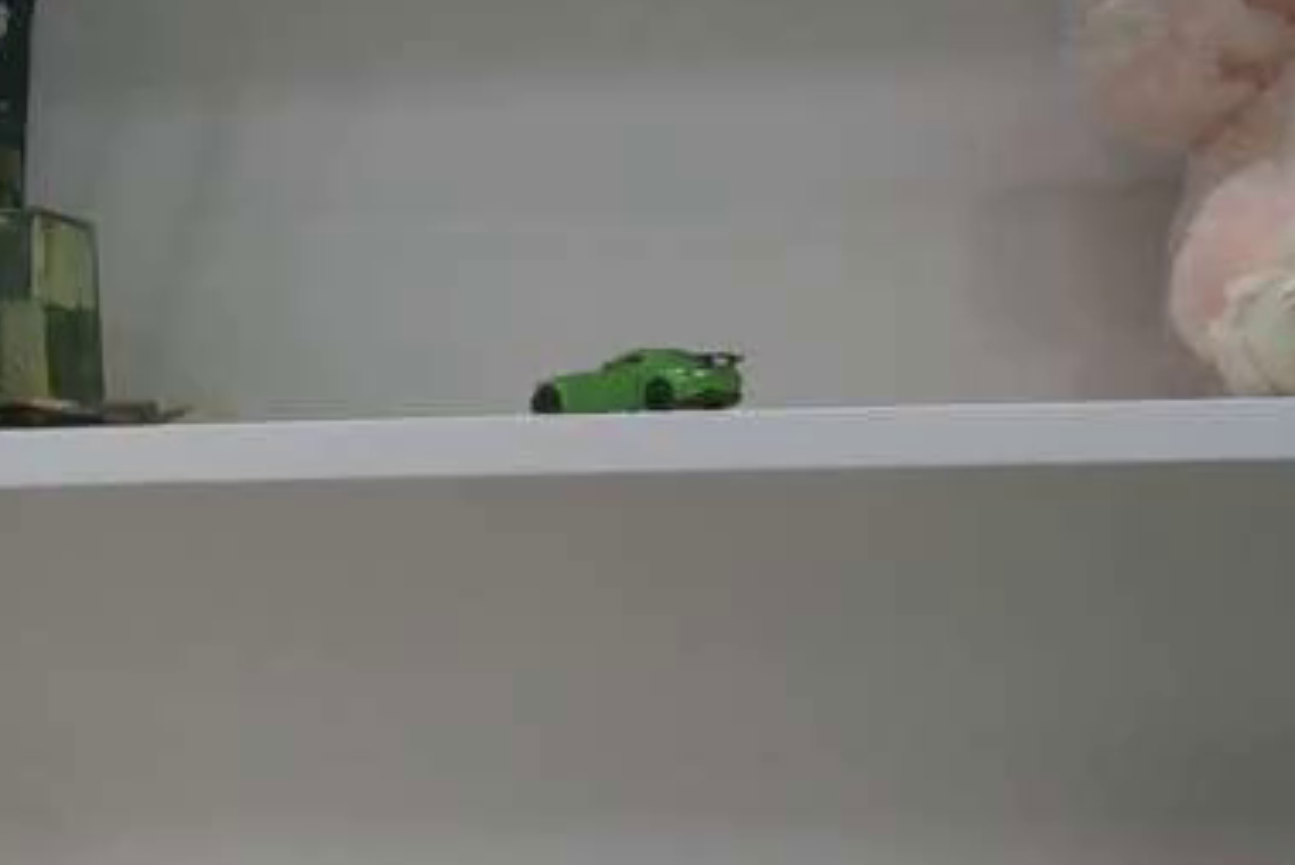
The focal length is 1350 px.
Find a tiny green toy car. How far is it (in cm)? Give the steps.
Location: (661, 377)
Endpoints: (548, 381), (743, 381)
Apparent size = 743 - 548 = 195 px
True size: about 7.3 cm
Depth = focal length * true size / apparent size = 1350 * 7.3 / 195 = 50.5 cm
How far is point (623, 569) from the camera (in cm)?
65.2
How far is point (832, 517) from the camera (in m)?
0.64
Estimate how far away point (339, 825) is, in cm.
68.1
